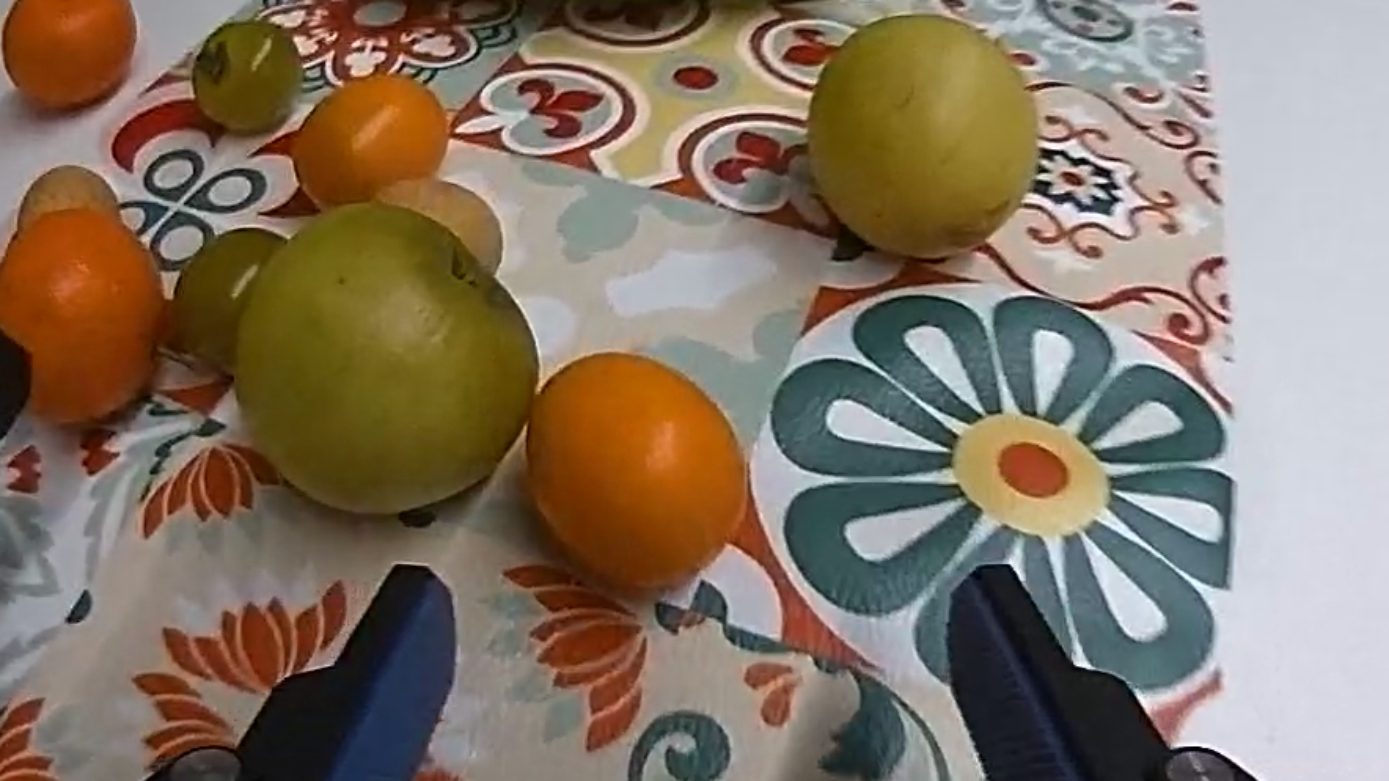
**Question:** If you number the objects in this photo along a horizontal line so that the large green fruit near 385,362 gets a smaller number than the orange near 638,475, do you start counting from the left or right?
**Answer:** left

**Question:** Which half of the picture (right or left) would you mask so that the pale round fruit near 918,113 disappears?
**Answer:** right

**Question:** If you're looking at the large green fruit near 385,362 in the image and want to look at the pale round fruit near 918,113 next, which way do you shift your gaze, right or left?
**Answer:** right

